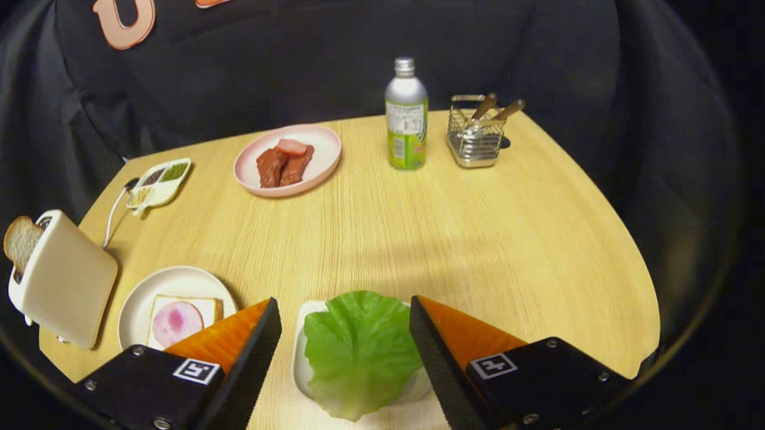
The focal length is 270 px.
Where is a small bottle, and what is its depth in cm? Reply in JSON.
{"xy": [405, 91], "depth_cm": 33.4}
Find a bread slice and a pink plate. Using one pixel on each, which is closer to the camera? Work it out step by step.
Bread slice: at (209, 306), depth ≈ 26.1 cm
Pink plate: at (316, 135), depth ≈ 54.8 cm
Depths: 26.1 < 54.8
Closer: bread slice
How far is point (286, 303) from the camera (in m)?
0.287
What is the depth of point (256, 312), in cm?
12.3
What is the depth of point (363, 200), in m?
0.402
